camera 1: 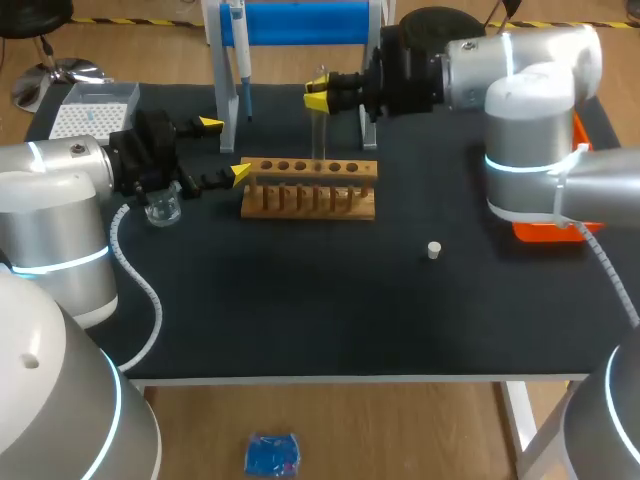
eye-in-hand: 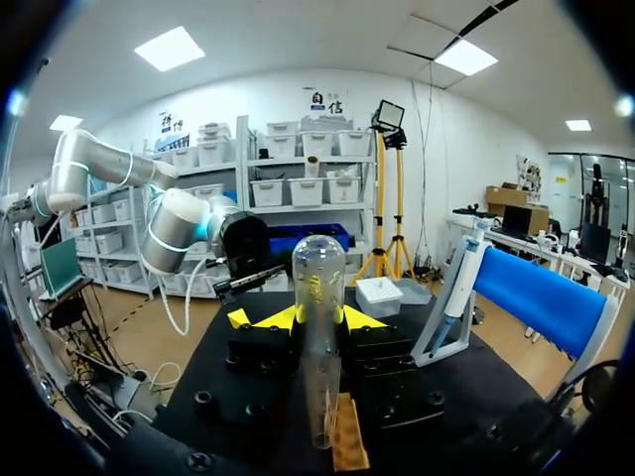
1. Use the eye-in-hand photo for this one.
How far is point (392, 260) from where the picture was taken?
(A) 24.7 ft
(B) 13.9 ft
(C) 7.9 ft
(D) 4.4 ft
(C) 7.9 ft
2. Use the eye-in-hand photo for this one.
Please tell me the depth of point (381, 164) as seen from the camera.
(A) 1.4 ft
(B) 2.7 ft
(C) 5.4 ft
(C) 5.4 ft
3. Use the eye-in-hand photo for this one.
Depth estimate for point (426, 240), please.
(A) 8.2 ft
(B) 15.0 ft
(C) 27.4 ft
(A) 8.2 ft
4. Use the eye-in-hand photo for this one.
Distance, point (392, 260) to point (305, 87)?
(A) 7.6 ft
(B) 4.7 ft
(A) 7.6 ft
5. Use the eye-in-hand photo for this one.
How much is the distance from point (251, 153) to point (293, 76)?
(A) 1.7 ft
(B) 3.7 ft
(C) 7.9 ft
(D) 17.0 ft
(B) 3.7 ft
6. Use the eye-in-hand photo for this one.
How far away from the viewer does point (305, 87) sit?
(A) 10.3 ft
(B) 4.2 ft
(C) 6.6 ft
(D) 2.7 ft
(C) 6.6 ft
